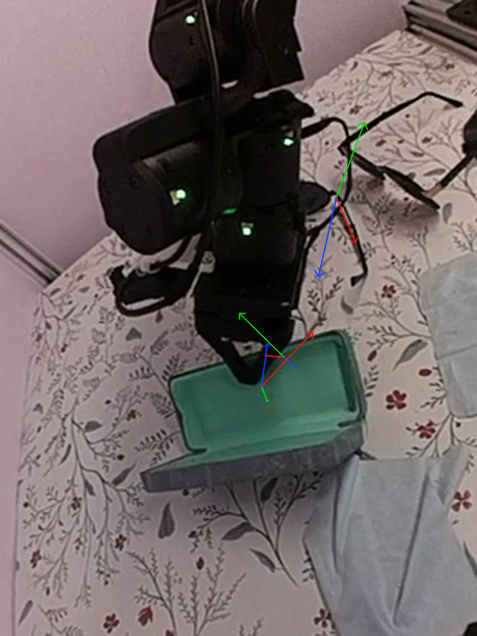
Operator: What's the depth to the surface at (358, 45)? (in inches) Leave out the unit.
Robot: 31.7
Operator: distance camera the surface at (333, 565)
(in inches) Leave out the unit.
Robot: 13.2
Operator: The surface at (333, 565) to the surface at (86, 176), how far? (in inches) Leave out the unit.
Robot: 28.3
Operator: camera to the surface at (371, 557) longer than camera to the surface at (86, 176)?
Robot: no
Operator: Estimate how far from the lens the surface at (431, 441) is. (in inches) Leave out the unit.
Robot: 13.9
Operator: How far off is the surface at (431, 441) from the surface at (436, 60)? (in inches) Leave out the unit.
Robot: 19.7
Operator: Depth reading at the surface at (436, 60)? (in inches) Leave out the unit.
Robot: 24.7
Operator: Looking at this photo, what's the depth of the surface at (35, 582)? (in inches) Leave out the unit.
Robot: 19.4
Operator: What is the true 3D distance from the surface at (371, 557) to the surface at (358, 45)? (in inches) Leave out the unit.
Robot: 29.8
